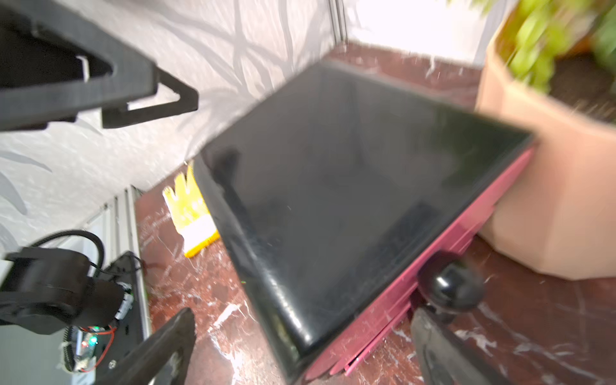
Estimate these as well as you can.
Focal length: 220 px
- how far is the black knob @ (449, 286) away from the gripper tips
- 7.6 centimeters.
